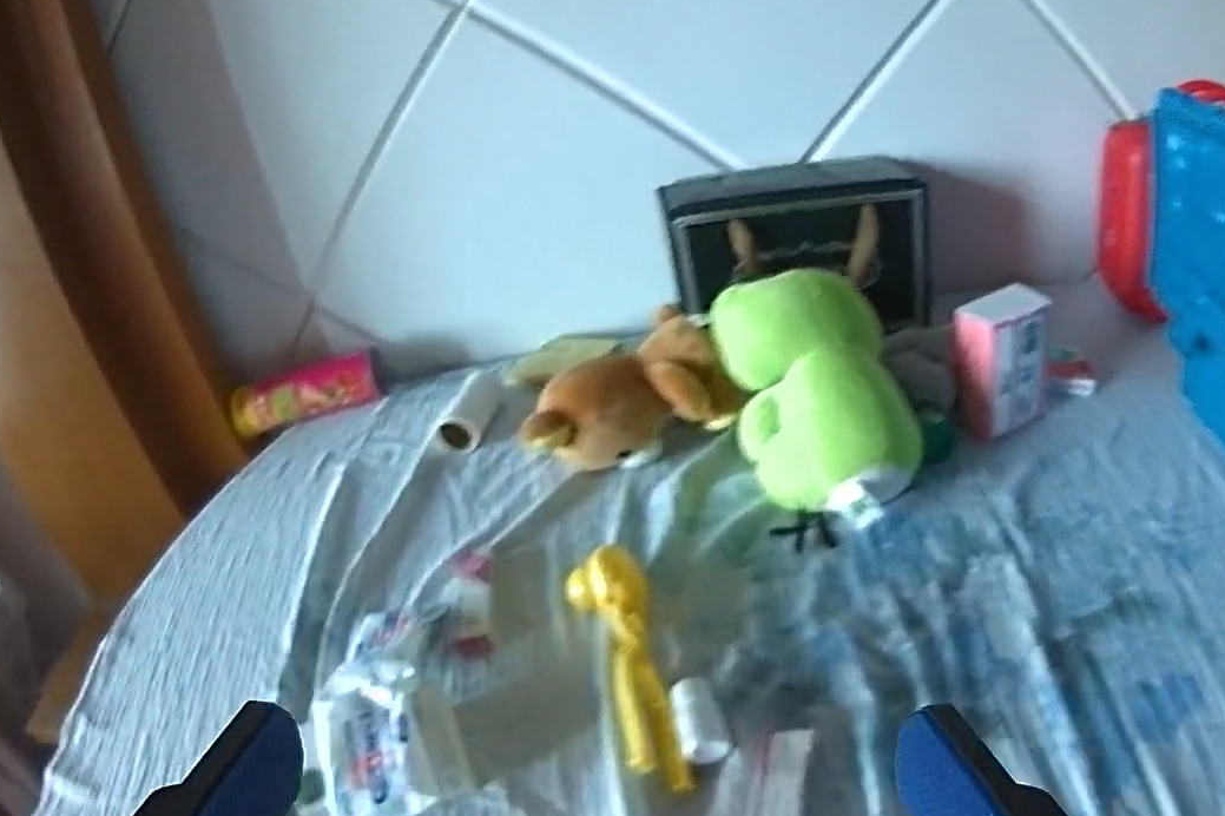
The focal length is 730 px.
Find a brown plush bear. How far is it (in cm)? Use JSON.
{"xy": [605, 412], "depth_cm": 59.1}
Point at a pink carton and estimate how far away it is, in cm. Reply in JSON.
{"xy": [1005, 327], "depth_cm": 51.8}
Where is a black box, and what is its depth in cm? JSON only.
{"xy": [782, 215], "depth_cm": 67.1}
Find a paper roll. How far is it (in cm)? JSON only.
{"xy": [461, 428], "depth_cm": 74.5}
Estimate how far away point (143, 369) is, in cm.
80.3
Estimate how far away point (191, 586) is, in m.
0.66
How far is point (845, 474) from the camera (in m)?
0.50
